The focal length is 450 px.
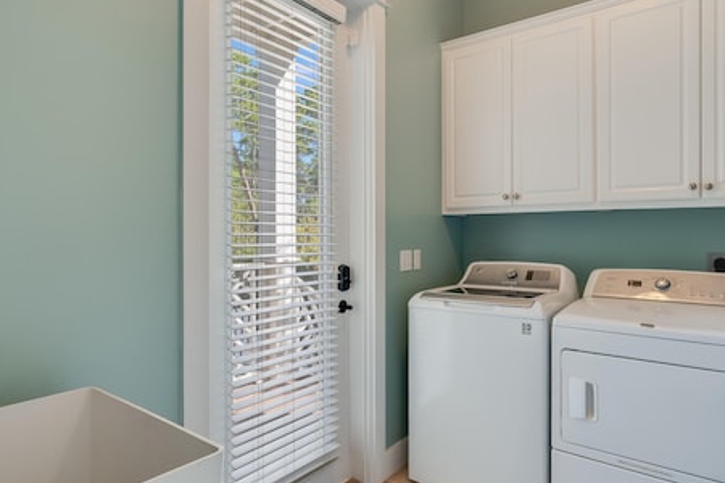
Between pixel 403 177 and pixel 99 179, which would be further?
pixel 403 177

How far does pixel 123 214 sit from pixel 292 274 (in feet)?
2.43

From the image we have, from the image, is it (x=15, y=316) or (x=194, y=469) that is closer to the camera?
(x=194, y=469)

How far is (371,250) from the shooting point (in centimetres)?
217

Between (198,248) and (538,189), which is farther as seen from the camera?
(538,189)

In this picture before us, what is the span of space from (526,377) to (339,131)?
1.39 metres

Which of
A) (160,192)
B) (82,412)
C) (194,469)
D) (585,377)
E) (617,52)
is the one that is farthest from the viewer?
(617,52)

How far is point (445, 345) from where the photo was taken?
2132 mm

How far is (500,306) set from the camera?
1.98 meters

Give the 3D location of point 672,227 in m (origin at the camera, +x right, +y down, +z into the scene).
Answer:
(1.56, -0.07, 2.27)

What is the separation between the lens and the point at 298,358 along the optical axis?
1914mm

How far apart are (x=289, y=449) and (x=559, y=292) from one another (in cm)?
147

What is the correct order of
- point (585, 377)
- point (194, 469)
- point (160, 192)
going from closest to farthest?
1. point (194, 469)
2. point (160, 192)
3. point (585, 377)

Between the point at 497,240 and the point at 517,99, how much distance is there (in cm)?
85

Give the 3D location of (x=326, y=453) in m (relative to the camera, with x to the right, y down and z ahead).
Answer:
(-0.17, 0.97, 2.06)

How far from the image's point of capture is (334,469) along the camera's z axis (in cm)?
213

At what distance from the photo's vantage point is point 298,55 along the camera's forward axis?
1.92 m

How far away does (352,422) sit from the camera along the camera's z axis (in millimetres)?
2236

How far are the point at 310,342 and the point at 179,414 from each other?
634 millimetres

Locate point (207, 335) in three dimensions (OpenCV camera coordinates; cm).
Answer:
(-52, 31, 150)

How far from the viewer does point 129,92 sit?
1321 mm

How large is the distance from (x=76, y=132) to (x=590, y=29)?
2.23 metres

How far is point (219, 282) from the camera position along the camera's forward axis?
63.6 inches
